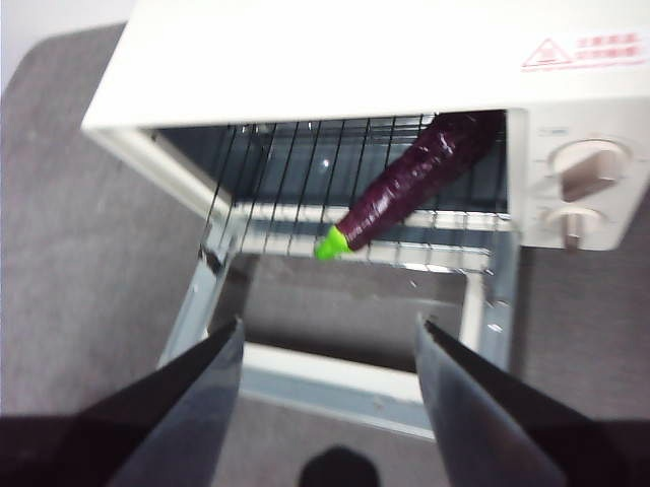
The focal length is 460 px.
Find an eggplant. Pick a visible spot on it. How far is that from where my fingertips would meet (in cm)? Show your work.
Where the fingertips would meet: at (332, 330), depth ≈ 13.4 cm
Eggplant: at (414, 183), depth ≈ 32.5 cm
Ahead = object depth - fingertip depth = 32.5 - 13.4 = 19.1 cm
Right of the fingertips ≈ 5.8 cm
Down from the fingertips ≈ -6.8 cm
Total distance = sqrt(ahead^2 + right^2 + down^2) = sqrt(19.1^2 + 5.8^2 + (-6.8)^2) = 21.1 cm
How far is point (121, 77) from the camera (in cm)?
33.5
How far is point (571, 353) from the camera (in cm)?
34.9
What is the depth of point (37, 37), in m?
0.820
